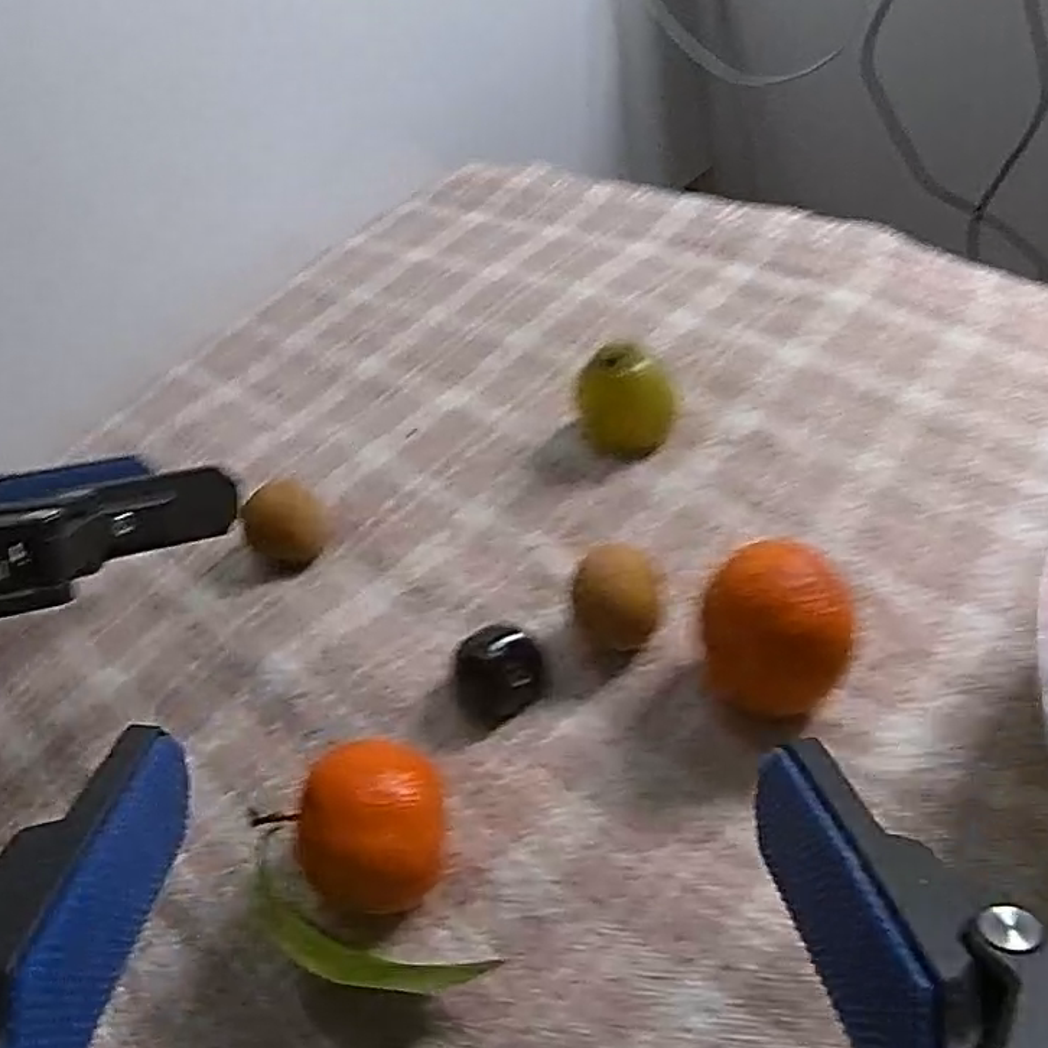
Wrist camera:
> I'd like the distance from the camera to the dark fruit near (501, 670).
Roughly 0.213 meters.
> Width across the green fruit near (621, 390), please.
Roughly 0.031 meters.
> The dark fruit near (501, 670): how wide?
Roughly 0.023 meters.
